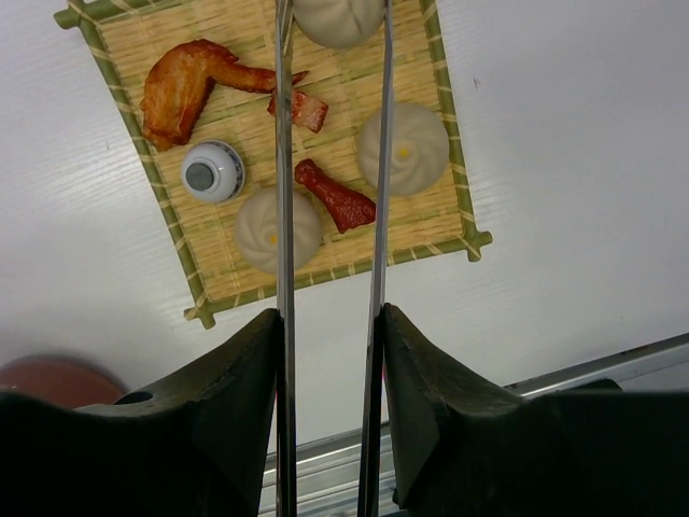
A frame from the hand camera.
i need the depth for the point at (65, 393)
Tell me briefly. The camera is 312 millimeters from the point at (65, 393).
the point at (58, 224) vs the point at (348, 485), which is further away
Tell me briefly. The point at (348, 485) is the more distant one.
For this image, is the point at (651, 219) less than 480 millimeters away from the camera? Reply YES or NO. YES
